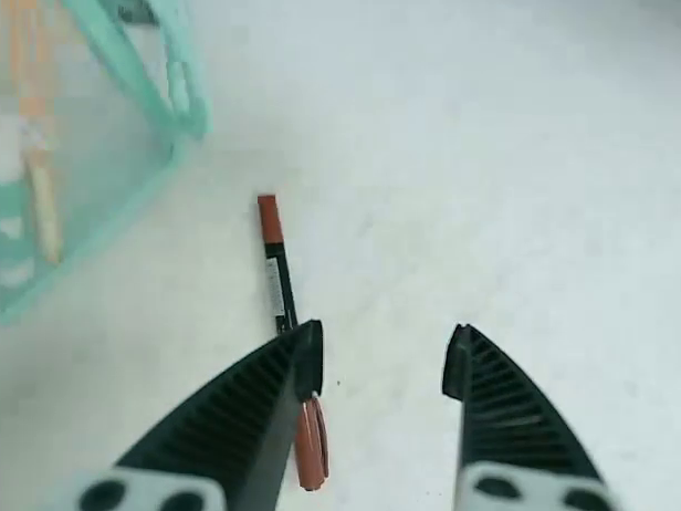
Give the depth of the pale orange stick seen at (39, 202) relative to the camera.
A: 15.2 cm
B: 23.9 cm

B: 23.9 cm

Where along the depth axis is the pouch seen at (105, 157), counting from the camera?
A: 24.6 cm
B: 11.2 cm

A: 24.6 cm

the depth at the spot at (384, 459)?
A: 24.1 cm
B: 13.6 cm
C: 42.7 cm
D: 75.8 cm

A: 24.1 cm

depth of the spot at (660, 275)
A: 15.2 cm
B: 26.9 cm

B: 26.9 cm

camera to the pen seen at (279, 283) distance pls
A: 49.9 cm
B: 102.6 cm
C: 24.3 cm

C: 24.3 cm

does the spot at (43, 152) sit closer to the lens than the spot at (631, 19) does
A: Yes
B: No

A: Yes

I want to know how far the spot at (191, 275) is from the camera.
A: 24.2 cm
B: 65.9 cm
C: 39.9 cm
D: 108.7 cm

A: 24.2 cm

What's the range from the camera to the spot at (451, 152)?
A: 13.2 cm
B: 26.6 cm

B: 26.6 cm

